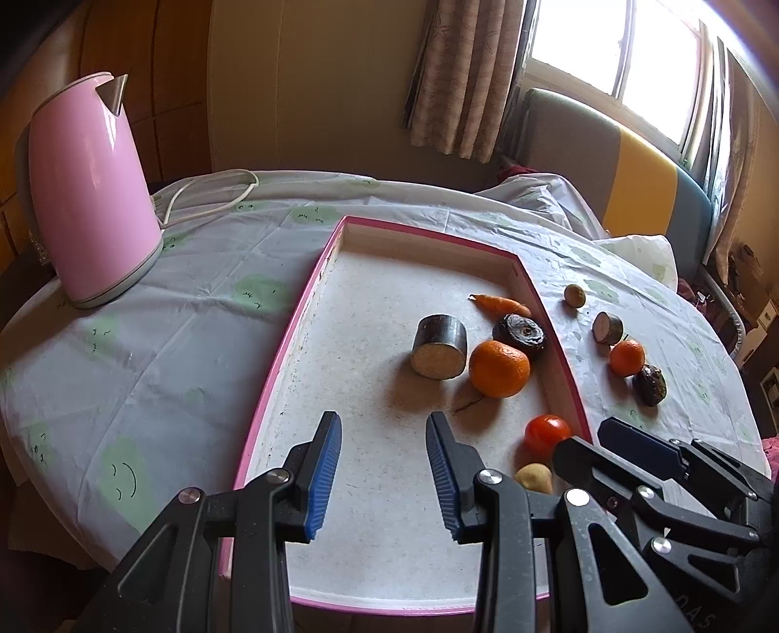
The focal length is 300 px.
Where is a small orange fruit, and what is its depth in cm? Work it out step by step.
Pixel: (499, 370)
Edge pixels: (487, 396), (508, 345)
Apparent size = √((508 − 487)² + (396 − 345)²) = 55 px
Real size ≈ 3.4 cm
Depth = focal length × real size / apparent size = 300 × 3.4 / 55 = 18.5 cm
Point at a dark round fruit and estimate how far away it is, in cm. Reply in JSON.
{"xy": [515, 330], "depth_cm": 20.9}
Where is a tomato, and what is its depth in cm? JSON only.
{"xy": [547, 429], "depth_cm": 15.4}
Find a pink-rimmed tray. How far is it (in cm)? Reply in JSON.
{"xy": [382, 552], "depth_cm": 11.9}
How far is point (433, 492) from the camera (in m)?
0.14
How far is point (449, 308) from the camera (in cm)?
24.9
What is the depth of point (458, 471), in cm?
8.1
